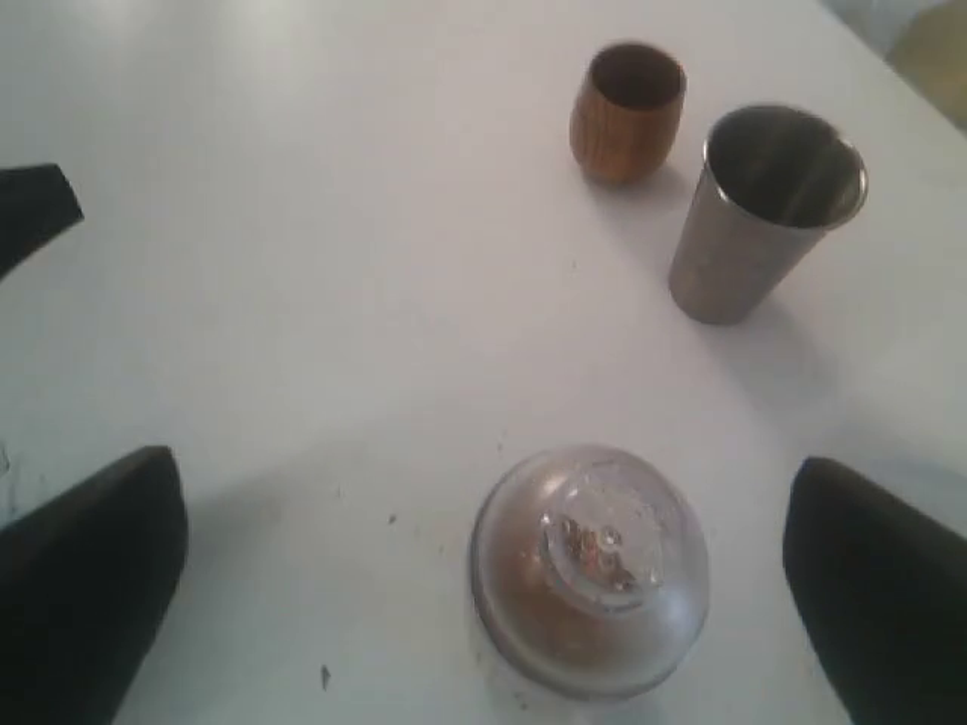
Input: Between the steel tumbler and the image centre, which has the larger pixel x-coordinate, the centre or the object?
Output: the object
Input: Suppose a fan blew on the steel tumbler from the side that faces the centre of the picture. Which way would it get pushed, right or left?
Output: right
